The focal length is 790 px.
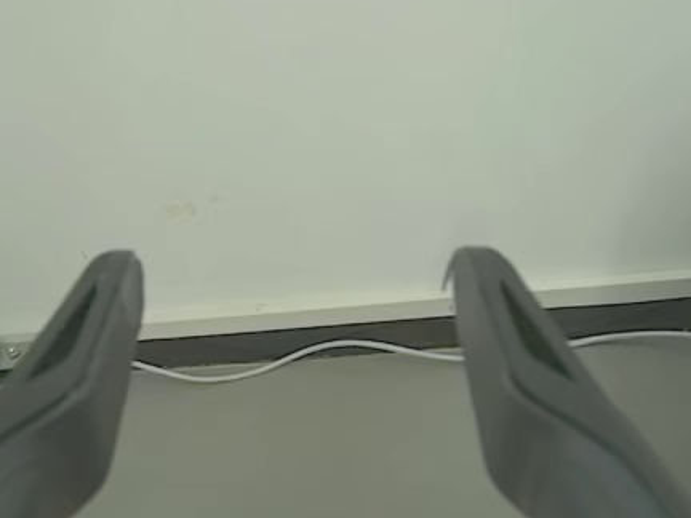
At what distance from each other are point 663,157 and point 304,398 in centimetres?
37.5

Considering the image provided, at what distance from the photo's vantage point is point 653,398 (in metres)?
0.680

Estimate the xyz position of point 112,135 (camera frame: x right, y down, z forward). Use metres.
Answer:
(-0.207, -0.110, 0.683)

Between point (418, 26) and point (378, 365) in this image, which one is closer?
point (418, 26)

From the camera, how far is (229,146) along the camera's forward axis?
68.1 cm

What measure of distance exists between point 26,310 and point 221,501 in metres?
0.304

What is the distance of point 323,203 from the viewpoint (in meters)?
0.708

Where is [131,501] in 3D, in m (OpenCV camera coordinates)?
(-0.188, 0.213, 0.694)

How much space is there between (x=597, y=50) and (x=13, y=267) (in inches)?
22.80

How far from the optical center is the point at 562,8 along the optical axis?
590 millimetres

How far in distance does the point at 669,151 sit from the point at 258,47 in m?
0.338

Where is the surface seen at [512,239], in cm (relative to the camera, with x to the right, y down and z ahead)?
(14.5, -1.8, 71.1)

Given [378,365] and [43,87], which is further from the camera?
[378,365]

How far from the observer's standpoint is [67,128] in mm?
682

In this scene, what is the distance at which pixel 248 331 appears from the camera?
782mm

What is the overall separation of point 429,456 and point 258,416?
0.167 m

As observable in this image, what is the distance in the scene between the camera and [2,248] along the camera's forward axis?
76.8cm

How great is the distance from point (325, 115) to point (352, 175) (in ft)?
0.200

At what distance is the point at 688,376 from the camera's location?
0.693 meters

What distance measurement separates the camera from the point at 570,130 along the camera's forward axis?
64.8 cm
